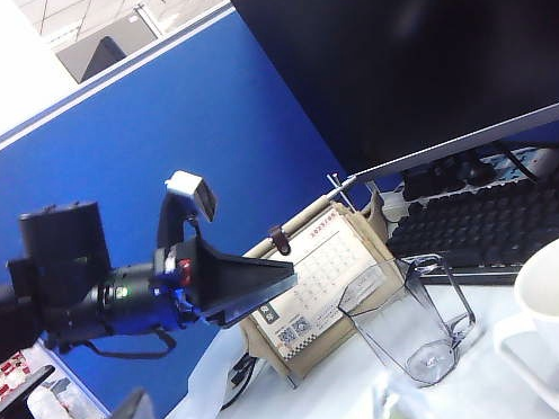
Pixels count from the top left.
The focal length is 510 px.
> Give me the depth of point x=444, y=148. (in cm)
roughly 55.6cm
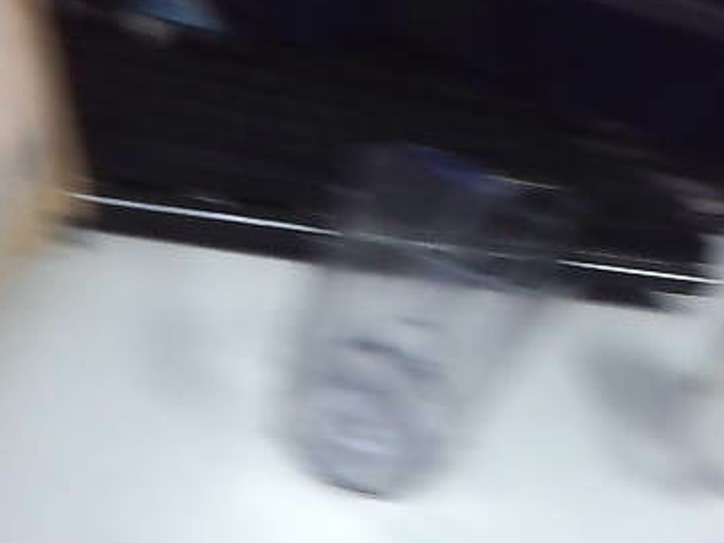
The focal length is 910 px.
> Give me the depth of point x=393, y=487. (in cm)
roughly 32.0cm
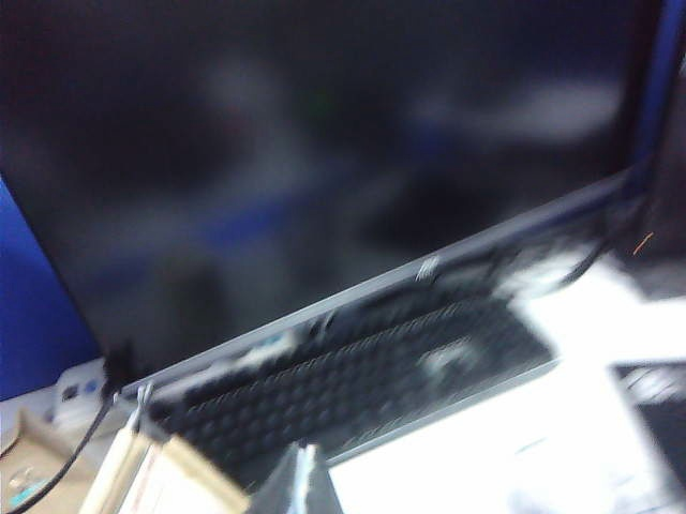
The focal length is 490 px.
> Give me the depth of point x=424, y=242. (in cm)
roughly 49.5cm
